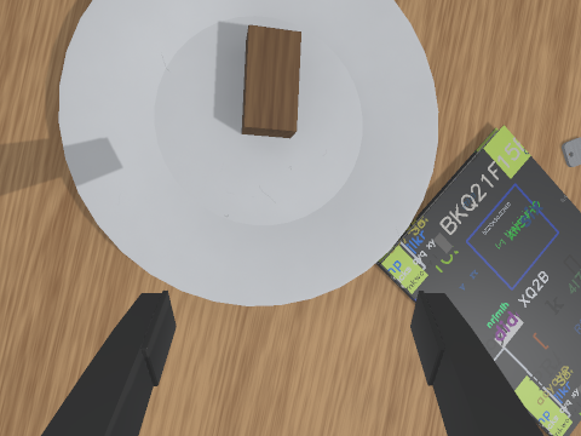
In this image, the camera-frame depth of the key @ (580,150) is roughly 32.2 centimeters.
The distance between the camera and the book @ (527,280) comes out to 30.6 centimeters.
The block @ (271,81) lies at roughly 25.3 centimeters from the camera.
